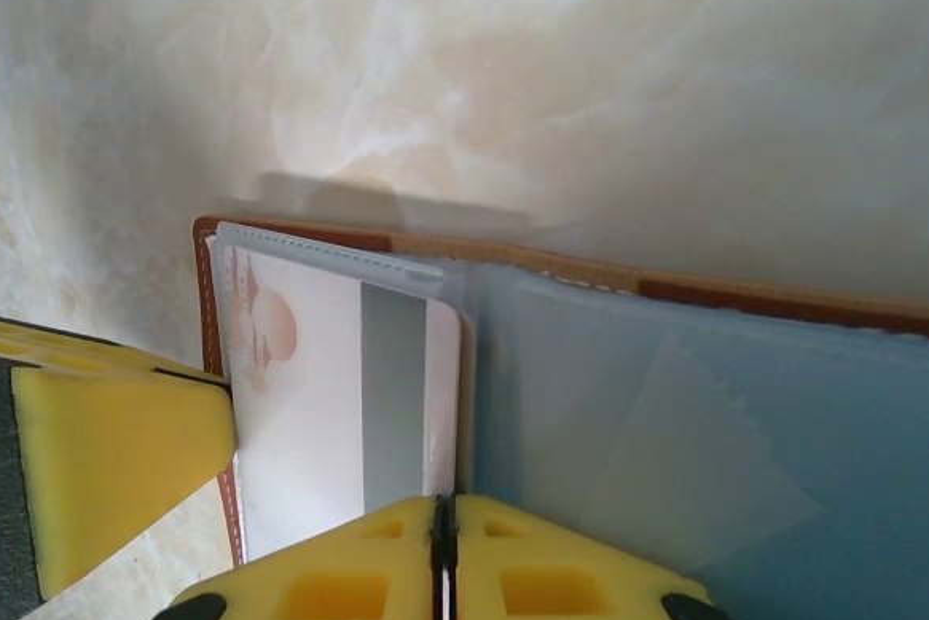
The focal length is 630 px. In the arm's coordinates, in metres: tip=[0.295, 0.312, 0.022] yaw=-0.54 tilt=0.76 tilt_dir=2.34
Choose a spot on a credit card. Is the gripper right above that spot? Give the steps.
Credit card: pixel (332, 413)
Going straight down, the gripper lands at: (490, 497)
Error right in the picture: about -0.028 m
Error up in the picture: about 0.009 m
Picture right, in the arm's axes = (cos(yaw), sin(yaw)) = (cos(-0.54), sin(-0.54)) = (0.858, -0.514)
Picture up, in the arm's axes = (-sin(yaw), cos(yaw)) = (0.514, 0.858)
Move = error right * picture right + error up * picture up = -0.028 * (0.858, -0.514) + 0.009 * (0.514, 0.858) = (-0.019, 0.022) m
Target = tip + move = (0.295, 0.312) + (-0.019, 0.022) = (0.276, 0.334) m
Length of the move = sqrt((-0.019)^2 + 0.022^2) = 0.029 m
Lined up (within 0.02 m)? 0.029 >= 0.02, so no
